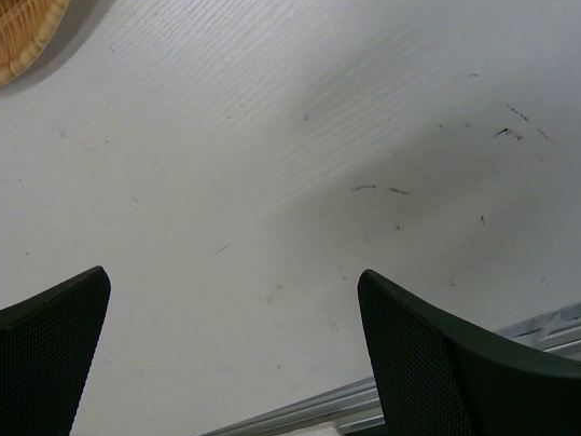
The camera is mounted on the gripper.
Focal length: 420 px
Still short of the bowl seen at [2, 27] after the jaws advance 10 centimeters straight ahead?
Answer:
Yep.
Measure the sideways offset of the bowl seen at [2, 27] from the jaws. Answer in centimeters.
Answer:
For the bowl seen at [2, 27]: 16.1 centimeters to the left.
